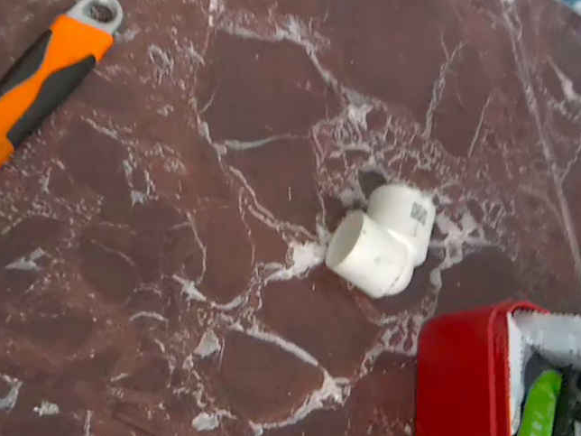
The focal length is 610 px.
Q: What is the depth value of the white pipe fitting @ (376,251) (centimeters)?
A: 31.9 centimeters
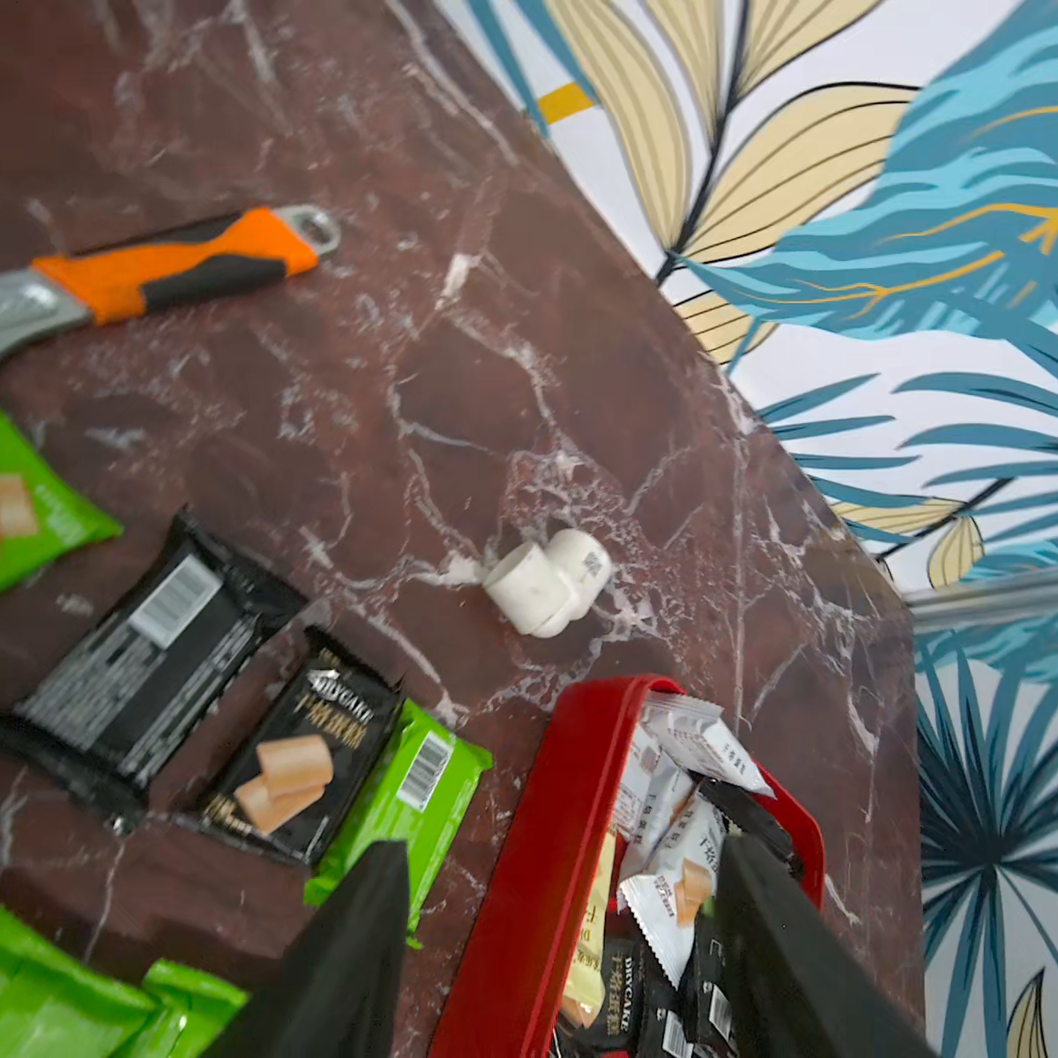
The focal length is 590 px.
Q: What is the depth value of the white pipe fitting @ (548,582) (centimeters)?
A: 29.2 centimeters
